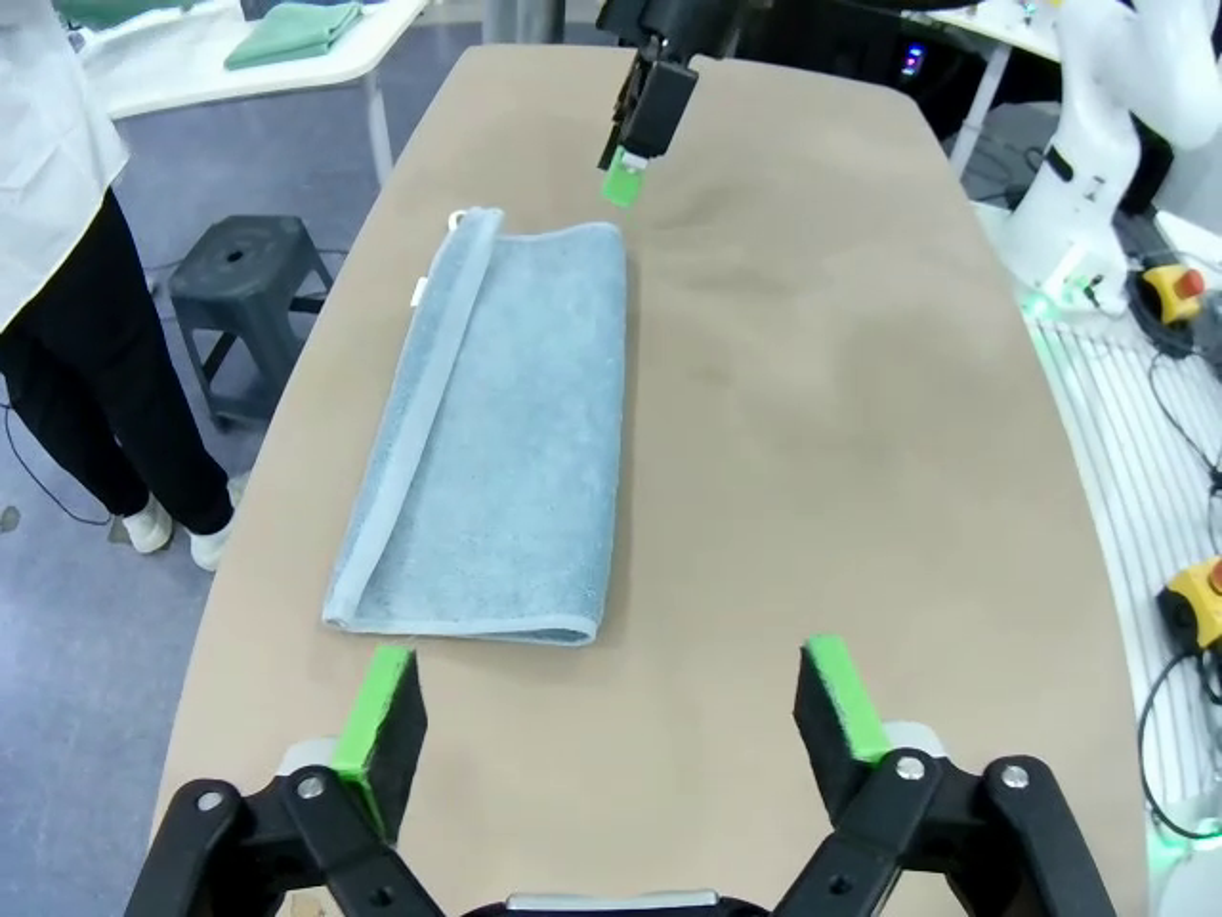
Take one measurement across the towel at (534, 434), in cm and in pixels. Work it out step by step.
Real size ~ 15.7 cm
Edges: (383, 416), (618, 444)
Size in pixels = sqrt((618 - 383)**2 + (444 - 416)**2) = 237 px
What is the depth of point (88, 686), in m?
1.134
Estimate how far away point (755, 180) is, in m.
0.621
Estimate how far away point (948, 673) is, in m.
0.366
